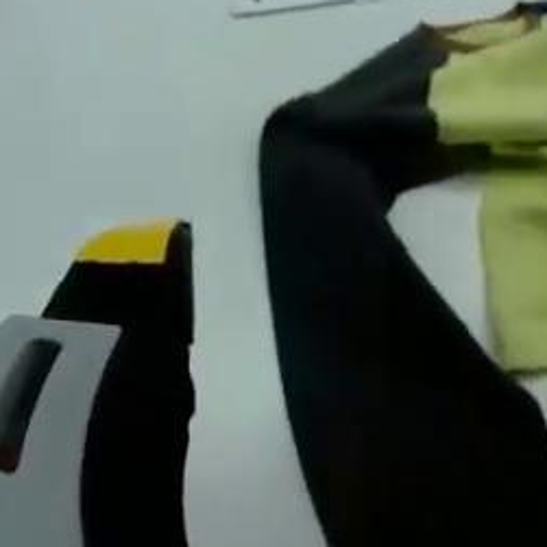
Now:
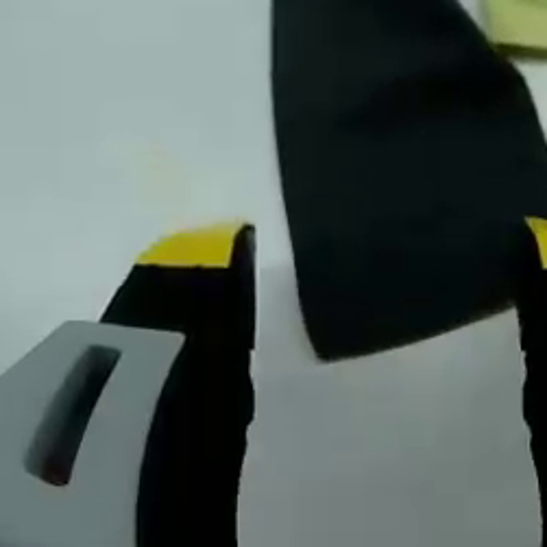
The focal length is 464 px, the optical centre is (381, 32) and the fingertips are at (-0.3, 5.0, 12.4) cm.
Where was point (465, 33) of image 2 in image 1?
[478, 366]
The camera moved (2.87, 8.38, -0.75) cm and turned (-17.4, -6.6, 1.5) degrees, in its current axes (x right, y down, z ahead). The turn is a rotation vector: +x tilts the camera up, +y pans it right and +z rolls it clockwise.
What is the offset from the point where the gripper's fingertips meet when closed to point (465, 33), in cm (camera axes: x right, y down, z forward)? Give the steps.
Same point in image 1: (478, 366)
Lens distortion: too large to triangulate
Depth by eye ≈ 18.6 cm
Right of the camera = (x − centre x) × depth ÷ focal length = (465 − 381) × 18.6 ÷ 464 = 3.4 cm
Down from the camera = (y − centre y) × depth ÷ focal length = (33 − 32) × 18.6 ÷ 464 = 0.0 cm
Offset = (right, down, depth) − fingertips = (3.4, 0.0, 18.6) − (-0.3, 5.0, 12.4) = (3.7, -5.0, 6.2) cm
Between the fingers? no
